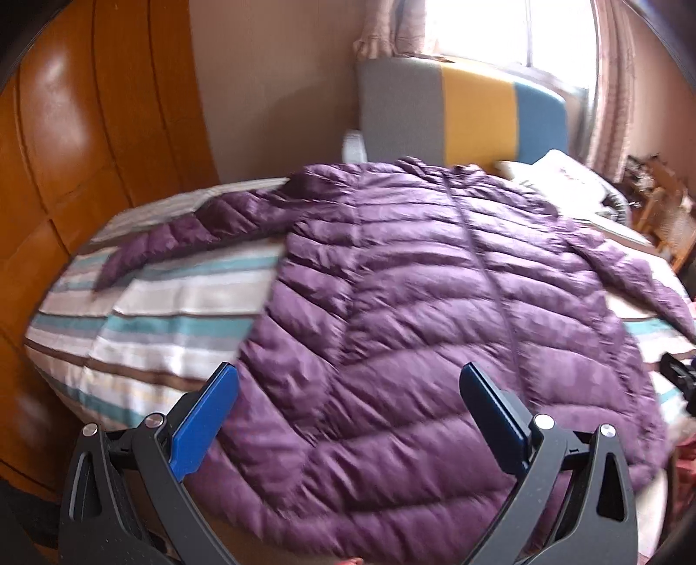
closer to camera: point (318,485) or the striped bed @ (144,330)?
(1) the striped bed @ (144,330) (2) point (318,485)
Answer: (2)
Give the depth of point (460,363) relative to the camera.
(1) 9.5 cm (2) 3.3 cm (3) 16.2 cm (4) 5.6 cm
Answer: (3)
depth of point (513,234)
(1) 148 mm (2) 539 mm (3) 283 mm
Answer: (3)
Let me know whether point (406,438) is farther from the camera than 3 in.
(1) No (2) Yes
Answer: (2)
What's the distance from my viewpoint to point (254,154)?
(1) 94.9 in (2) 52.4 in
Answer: (2)
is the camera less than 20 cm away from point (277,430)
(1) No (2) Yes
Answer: (2)
